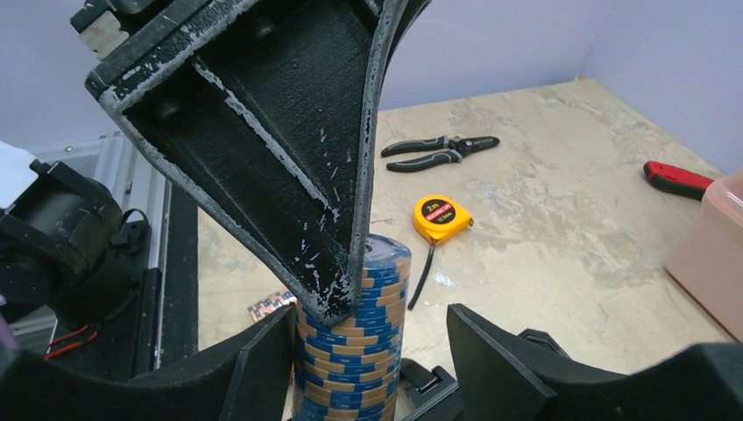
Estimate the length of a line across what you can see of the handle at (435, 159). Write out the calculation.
Physical size ≈ 10.2 cm
Edge pixels: (390, 170), (460, 154)
Size in pixels = √((460 − 390)² + (170 − 154)²) = 72 px
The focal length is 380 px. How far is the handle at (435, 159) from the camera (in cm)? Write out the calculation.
Depth = focal length × physical size ÷ size in pixels = 380 × 10.2 ÷ 72 = 53.8 cm
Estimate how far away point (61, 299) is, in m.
0.318
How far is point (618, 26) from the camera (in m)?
0.641
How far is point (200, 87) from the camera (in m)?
0.091
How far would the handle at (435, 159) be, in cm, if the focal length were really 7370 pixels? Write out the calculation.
Depth = focal length × physical size ÷ size in pixels = 7370 × 10.2 ÷ 72 = 1044.1 cm
